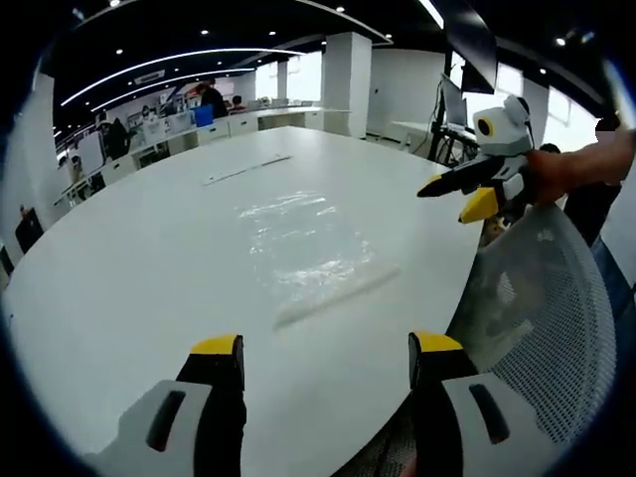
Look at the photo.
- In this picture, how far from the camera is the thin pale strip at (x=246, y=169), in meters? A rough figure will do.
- Roughly 0.55 meters from the viewpoint.
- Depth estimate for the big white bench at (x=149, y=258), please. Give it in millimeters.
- It's about 260 millimeters away.
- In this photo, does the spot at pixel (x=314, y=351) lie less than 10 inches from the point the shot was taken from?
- yes
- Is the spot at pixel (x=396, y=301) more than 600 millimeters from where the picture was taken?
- no
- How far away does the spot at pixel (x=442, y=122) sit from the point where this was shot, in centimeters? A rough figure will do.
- I'd say 75 centimeters.
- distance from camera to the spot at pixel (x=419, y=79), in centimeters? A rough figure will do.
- Maybe 308 centimeters.
